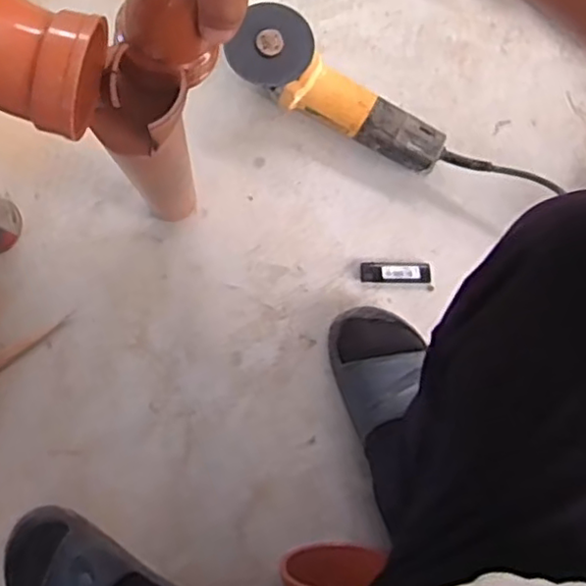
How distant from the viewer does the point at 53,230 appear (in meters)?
0.722

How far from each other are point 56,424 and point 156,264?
20.2 centimetres

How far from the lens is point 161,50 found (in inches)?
13.15

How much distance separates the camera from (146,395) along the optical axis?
0.723m

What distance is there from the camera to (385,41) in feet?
2.515

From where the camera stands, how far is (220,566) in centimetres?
70.8

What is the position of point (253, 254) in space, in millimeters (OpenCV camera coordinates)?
(-48, -49, 744)

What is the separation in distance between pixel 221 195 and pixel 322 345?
0.202 metres

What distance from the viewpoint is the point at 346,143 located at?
76.2 cm

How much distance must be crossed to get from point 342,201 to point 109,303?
0.965 ft

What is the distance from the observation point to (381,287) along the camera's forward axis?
2.474 ft

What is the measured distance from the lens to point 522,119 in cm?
77.6

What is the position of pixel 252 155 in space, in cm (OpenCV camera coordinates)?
(-5.0, -16.7, 74.9)

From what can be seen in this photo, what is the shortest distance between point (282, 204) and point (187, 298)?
15.4 cm

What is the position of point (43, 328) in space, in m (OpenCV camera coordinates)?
(-0.287, 0.037, 0.721)

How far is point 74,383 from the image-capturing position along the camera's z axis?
716mm

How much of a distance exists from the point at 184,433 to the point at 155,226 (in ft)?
0.744
